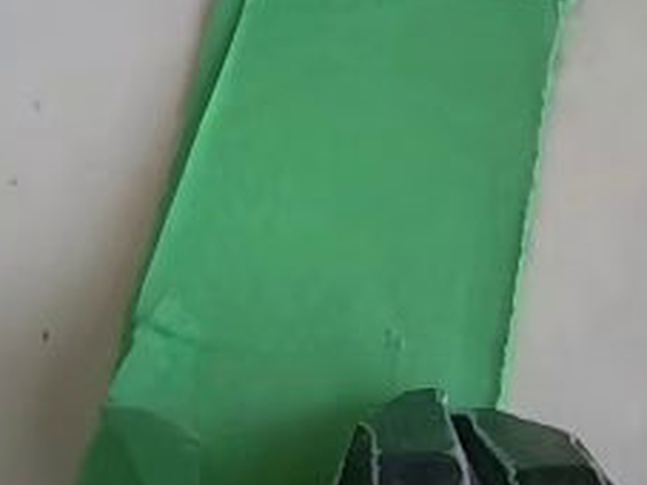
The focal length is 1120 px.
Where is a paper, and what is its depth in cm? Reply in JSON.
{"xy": [334, 261], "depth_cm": 10.8}
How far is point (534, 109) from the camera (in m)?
0.115
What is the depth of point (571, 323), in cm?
10.6
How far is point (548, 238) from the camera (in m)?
0.110
